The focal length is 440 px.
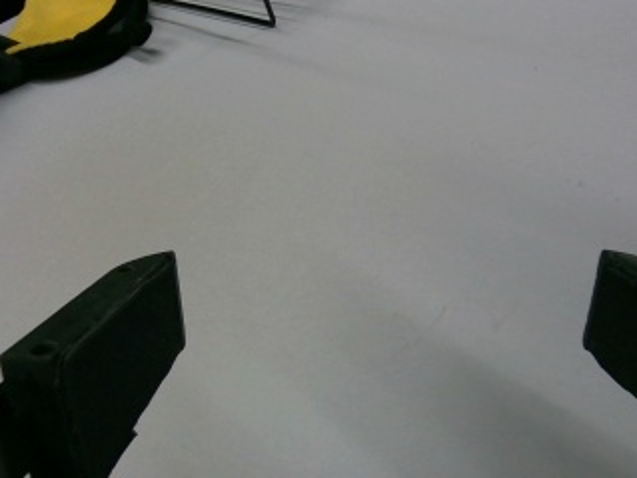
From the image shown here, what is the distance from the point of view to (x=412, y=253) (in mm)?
172

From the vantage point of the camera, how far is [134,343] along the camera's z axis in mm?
74

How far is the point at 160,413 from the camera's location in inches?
6.18

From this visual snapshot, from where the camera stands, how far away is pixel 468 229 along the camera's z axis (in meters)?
0.172

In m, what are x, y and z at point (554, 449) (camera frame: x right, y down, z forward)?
(0.066, 0.059, 0.117)

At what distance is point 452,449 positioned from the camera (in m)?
0.125

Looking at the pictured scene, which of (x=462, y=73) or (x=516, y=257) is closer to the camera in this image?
(x=516, y=257)

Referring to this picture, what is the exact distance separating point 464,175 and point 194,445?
151 millimetres

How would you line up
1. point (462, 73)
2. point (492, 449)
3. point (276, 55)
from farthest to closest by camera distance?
point (276, 55) → point (462, 73) → point (492, 449)

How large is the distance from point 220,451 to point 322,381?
0.039 metres

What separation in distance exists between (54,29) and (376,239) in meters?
0.387

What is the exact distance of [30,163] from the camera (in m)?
0.296

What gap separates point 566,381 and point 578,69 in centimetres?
16.9

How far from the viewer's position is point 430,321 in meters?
0.152

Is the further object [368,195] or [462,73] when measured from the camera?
[462,73]

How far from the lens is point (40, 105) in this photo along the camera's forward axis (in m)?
0.350

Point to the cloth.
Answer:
(58, 19)

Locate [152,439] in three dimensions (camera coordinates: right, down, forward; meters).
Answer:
(-0.057, 0.068, 0.152)
